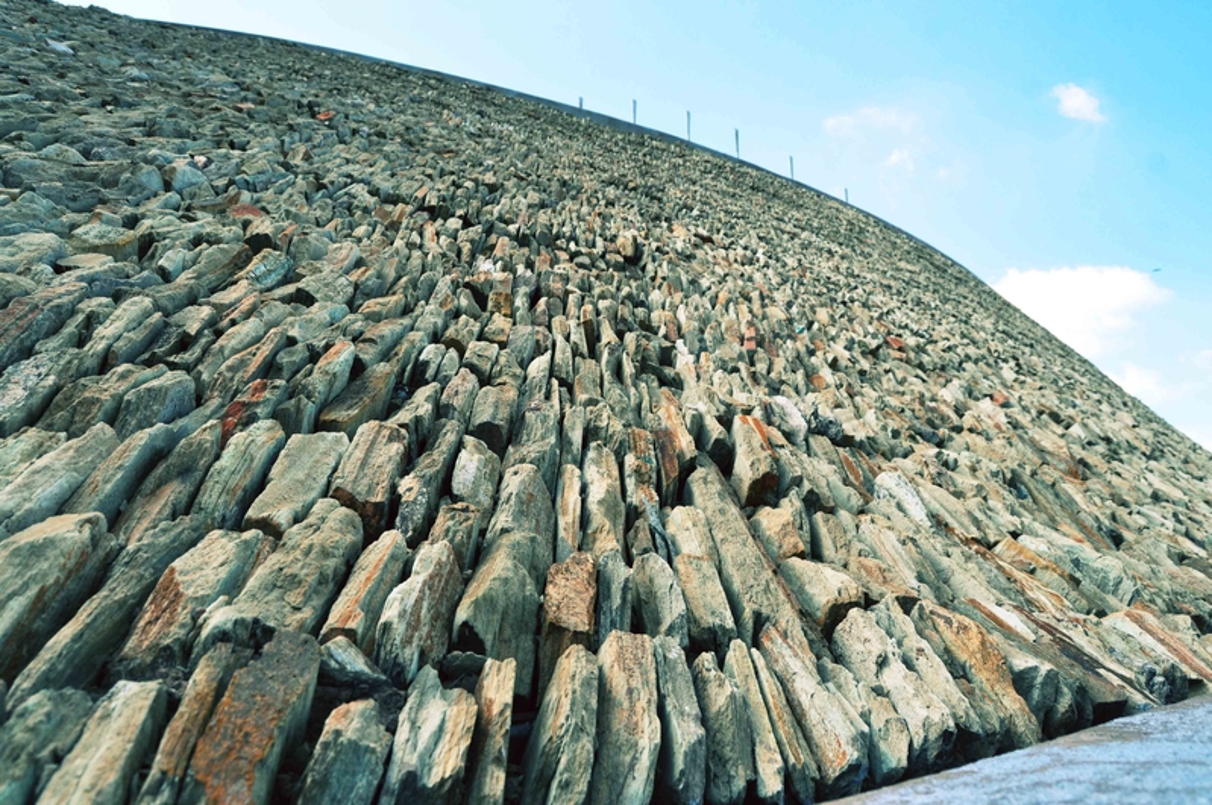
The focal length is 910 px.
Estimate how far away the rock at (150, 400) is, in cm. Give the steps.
Opposite edges: (113, 425), (194, 384)
Real span ≈ 33.0 cm
Span in pixels = √((194 − 113)² + (425 − 384)²) = 91 px
Depth = focal length × real span / span in pixels = 910 × 33.0 / 91 = 330.0 cm
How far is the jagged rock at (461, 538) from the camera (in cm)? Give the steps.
Opposite edges: (477, 506), (462, 571)
Real span ≈ 22.8 cm
Span in pixels = √((477 − 462)² + (571 − 506)²) = 67 px
Depth = focal length × real span / span in pixels = 910 × 22.8 / 67 = 309.7 cm
